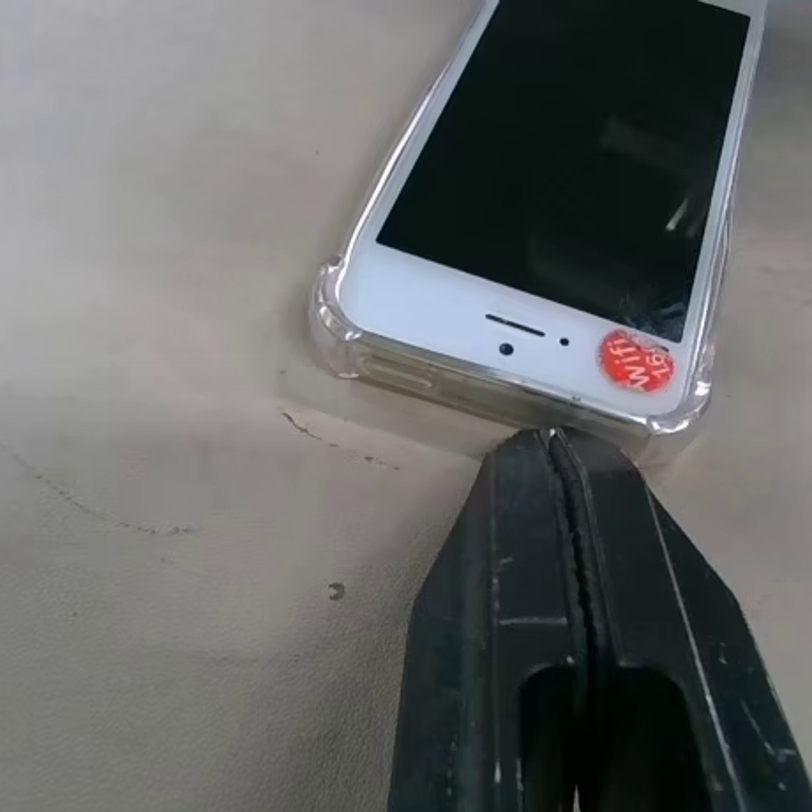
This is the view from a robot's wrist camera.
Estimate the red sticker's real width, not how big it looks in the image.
roughly 0.4 inches

